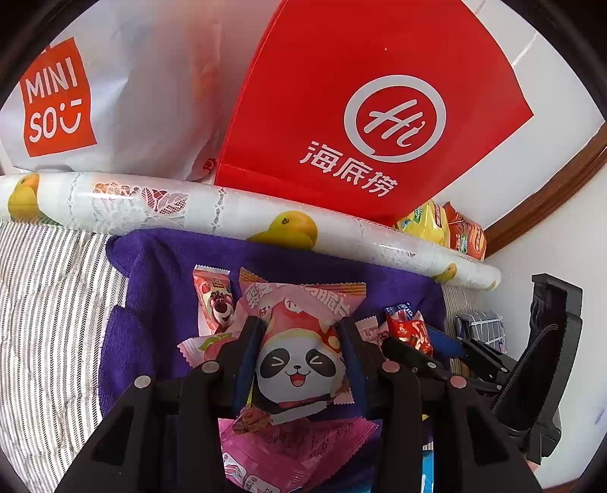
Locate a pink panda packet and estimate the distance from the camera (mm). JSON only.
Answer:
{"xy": [300, 360], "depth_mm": 95}

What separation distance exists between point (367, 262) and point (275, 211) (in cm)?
11.1

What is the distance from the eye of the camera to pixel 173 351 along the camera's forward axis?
0.475ft

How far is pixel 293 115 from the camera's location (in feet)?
0.47

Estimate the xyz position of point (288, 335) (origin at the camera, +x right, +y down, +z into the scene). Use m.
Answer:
(-0.005, 0.032, 0.102)

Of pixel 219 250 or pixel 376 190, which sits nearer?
pixel 219 250

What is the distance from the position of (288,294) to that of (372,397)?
67 mm

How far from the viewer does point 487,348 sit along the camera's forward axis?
0.543 feet

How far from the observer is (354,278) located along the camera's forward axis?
0.23 meters

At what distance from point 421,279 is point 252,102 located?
26.9cm

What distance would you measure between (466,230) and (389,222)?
0.916ft

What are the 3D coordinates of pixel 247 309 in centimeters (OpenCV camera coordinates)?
(-2.8, 2.5, 12.1)

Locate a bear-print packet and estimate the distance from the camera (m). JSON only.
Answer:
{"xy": [216, 300], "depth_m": 0.161}

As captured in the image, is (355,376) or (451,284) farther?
(451,284)

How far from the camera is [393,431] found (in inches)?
1.81

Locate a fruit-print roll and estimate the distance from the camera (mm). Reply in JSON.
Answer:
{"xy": [228, 212], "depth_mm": 157}

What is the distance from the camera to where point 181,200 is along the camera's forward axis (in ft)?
0.46

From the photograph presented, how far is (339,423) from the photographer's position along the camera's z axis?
12.8 centimetres

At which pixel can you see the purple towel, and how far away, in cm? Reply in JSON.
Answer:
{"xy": [159, 288], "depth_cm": 14.6}

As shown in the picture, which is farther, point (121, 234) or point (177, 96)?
point (121, 234)

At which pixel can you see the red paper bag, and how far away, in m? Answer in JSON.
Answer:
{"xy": [342, 114], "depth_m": 0.142}

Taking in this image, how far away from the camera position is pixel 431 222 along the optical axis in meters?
0.33
